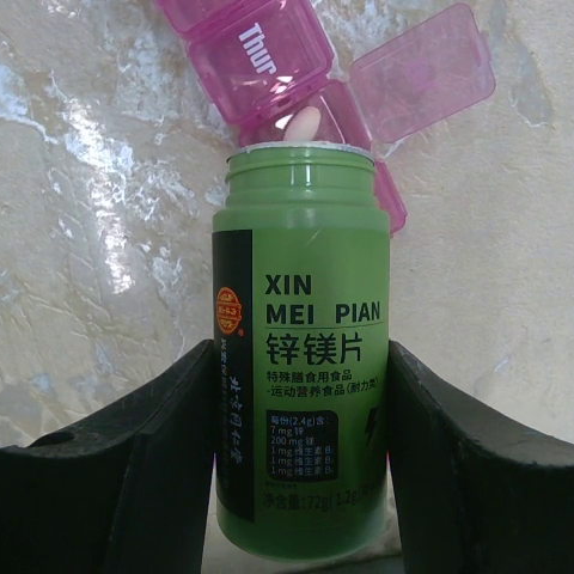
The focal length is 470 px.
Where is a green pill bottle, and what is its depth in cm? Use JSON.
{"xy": [301, 238], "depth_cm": 10.9}
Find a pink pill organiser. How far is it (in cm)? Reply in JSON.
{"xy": [258, 53], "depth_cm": 14.0}
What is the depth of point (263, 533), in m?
0.12
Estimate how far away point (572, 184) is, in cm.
19.3
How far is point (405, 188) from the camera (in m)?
0.18
